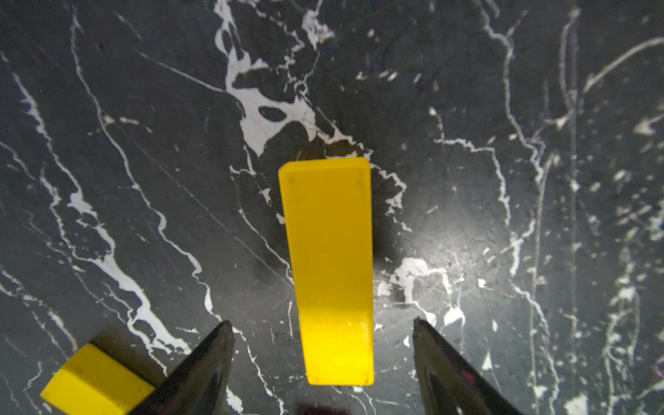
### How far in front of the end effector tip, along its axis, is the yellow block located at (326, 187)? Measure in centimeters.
Around 0.5 cm to go.

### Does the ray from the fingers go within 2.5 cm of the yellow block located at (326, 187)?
no

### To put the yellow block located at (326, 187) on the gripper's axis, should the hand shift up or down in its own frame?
It's up in the gripper's frame.

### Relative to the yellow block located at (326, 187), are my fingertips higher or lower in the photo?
In the photo, the fingertips appear lower than the yellow block located at (326, 187).

